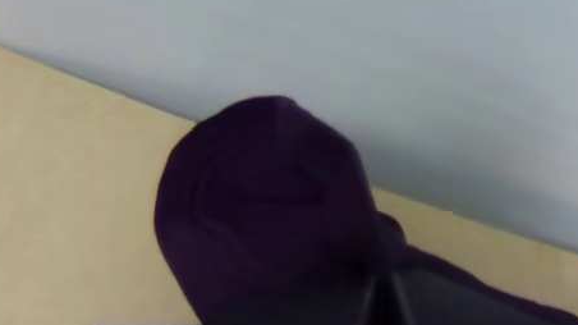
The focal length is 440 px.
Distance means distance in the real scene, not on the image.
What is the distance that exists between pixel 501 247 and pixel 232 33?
0.286m

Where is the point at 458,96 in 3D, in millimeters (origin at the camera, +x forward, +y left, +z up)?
(288, -117, 46)

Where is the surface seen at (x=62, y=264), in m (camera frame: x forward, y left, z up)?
(0.258, 0.152, -0.065)

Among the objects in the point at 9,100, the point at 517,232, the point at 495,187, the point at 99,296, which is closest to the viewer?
the point at 99,296

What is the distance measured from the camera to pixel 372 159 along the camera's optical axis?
1.182 feet

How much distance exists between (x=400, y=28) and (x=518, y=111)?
0.114 m

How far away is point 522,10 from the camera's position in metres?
0.218

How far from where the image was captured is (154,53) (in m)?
0.305

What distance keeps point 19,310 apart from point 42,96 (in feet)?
0.524

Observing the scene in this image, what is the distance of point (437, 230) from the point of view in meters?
0.344

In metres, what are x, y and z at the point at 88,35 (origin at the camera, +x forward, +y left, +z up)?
(0.299, 0.154, 0.092)

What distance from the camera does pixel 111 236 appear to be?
0.278m

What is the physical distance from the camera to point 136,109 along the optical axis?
12.79 inches

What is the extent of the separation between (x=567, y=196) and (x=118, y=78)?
0.414m

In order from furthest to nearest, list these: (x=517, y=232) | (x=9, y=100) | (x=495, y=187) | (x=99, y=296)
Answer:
1. (x=517, y=232)
2. (x=495, y=187)
3. (x=9, y=100)
4. (x=99, y=296)

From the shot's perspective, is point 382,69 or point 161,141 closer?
point 382,69

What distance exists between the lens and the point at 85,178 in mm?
290

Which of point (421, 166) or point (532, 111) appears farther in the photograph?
point (421, 166)

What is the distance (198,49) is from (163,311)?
0.174 metres

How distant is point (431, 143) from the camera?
334 mm

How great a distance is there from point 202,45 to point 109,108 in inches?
3.63

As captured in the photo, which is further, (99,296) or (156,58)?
(156,58)

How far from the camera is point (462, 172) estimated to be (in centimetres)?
35.6
